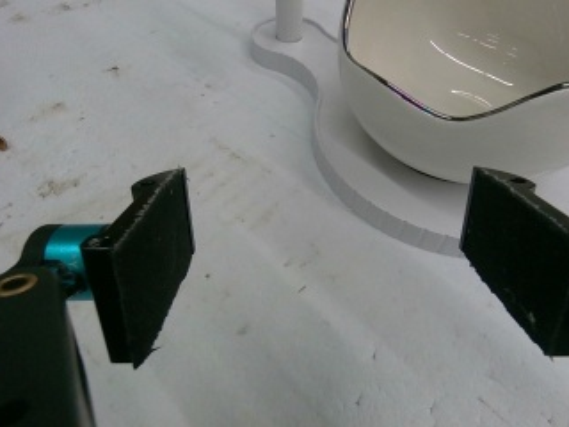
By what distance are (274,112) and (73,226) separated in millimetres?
188

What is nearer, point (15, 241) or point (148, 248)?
point (148, 248)

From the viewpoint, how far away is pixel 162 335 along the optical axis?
0.542 ft

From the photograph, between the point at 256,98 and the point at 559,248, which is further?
the point at 256,98

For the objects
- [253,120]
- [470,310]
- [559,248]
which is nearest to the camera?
[559,248]

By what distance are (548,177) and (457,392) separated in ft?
0.421

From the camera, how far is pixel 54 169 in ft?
0.738

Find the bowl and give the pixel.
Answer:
[498,98]

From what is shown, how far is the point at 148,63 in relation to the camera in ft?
0.962

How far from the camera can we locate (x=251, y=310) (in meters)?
0.172

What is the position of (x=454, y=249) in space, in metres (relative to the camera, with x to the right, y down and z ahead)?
(0.082, 0.018, 0.185)

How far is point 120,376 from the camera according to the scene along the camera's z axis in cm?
15.5

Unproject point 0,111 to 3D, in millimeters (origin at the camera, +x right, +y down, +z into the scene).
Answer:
(-186, -67, 258)

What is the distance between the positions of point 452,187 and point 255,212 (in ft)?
0.340

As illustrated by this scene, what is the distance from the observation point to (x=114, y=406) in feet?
0.487

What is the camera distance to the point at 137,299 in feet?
0.254

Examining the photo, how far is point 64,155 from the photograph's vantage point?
232 millimetres

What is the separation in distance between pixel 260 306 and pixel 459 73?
173mm
